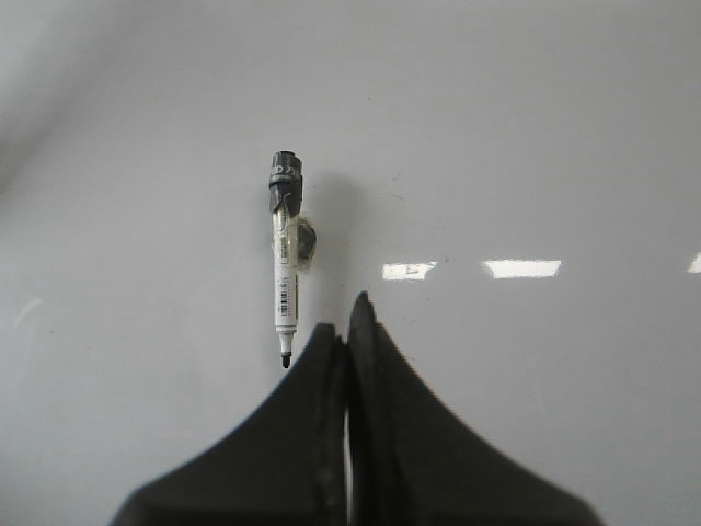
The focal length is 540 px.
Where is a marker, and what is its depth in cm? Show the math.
Pixel: (286, 256)
Opposite edges: (285, 151), (285, 366)
Apparent size = 366 - 151 = 215 px
Physical size ≈ 13.5 cm
Distance from the camera = focal length × physical size / apparent size = 540 × 13.5 / 215 = 33.9 cm
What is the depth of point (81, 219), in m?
0.367
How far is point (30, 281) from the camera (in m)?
0.360
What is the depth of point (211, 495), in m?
0.056
